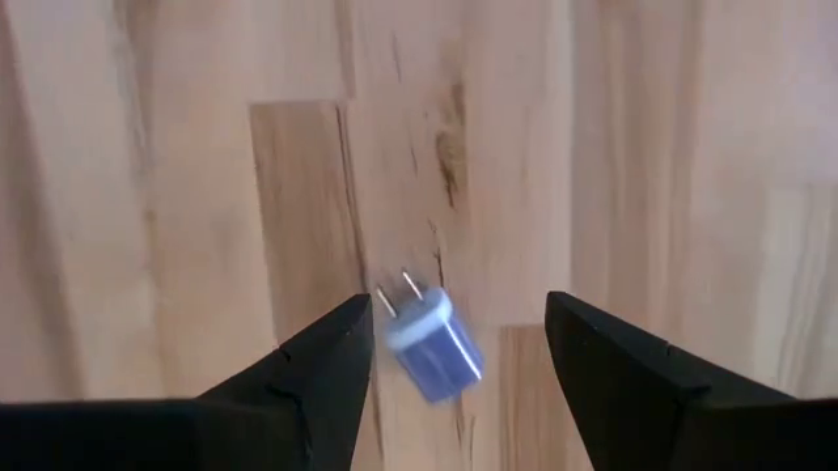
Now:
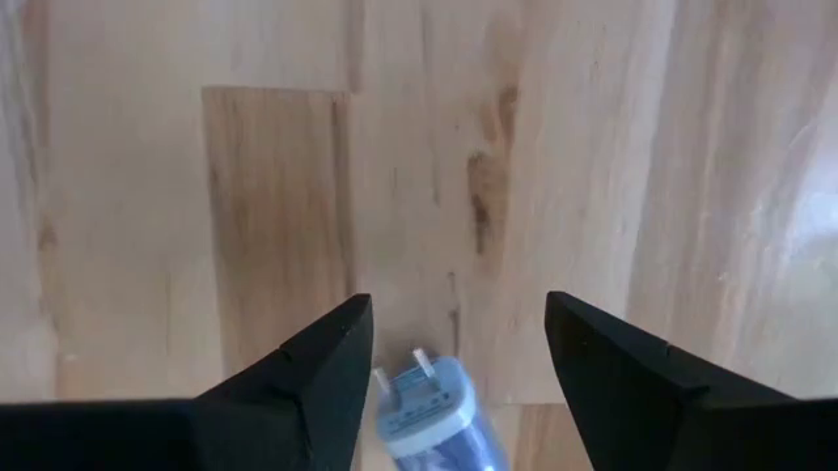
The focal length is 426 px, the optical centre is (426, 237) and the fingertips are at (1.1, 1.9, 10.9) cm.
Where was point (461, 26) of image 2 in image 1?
[419, 45]
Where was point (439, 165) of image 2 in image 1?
[414, 146]
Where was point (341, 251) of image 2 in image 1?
[350, 218]
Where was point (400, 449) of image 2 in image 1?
[398, 343]
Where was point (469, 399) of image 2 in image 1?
[445, 304]
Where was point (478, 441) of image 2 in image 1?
[455, 337]
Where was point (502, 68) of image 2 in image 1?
[451, 70]
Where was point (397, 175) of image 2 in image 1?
[386, 156]
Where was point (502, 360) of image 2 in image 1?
[478, 290]
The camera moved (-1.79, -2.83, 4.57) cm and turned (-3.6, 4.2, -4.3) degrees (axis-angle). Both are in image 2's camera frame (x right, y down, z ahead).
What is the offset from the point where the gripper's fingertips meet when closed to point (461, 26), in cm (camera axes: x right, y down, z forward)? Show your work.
Match in image 1: (419, 45)
Lens distortion: small
With the camera's turn undone = (419, 45) rotated by (3.6, -4.2, 4.3) degrees = (403, 10)
Parallax in x = 403 - 461 = -58 px
Pixels from centre = 403 - 426 = -23 px
Depth = (focal length × move right - pixels from centre × move ahead) / parallax = (426 × (-1.79) - (-23) × 4.57) / (-58) = (-762.54 - (-105.11)) / (-58) = -657.43 / (-58) = 11.3 cm
Right of the camera = (x - centre x) × depth / focal length = (461 - 426) × 11.3 / 426 = 0.9 cm
Down from the camera = (y - centre y) × depth / focal length = (26 - 237) × 11.3 / 426 = -5.6 cm
From the fingertips = (right, down, depth) - fingertips = (0.9, -5.6, 11.3) - (1.1, 1.9, 10.9) = (-0.2, -7.5, 0.4) cm
Between the fingers? no
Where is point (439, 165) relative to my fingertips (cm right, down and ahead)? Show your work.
Match in image 1: (414, 146)
Lens distortion: small
With the camera's turn undone = (414, 146) rotated by (3.6, -4.2, 4.3) degrees = (390, 115)
Parallax in y = 115 - 165 = -50 px
Pixels from centre = 115 - 237 = -122 px
Depth = (focal length × move down - pixels from centre × move ahead) / parallax = (426 × (-2.83) - (-122) × 4.57) / (-50) = (-1205.58 - (-557.54)) / (-50) = -648.04 / (-50) = 13.0 cm
Right of the camera = (x - centre x) × depth / focal length = (439 - 426) × 13.0 / 426 = 0.4 cm
Down from the camera = (y - centre y) × depth / focal length = (165 - 237) × 13.0 / 426 = -2.2 cm
From the fingertips = (right, down, depth) - fingertips = (0.4, -2.2, 13.0) - (1.1, 1.9, 10.9) = (-0.7, -4.1, 2.1) cm
Between the fingers? no
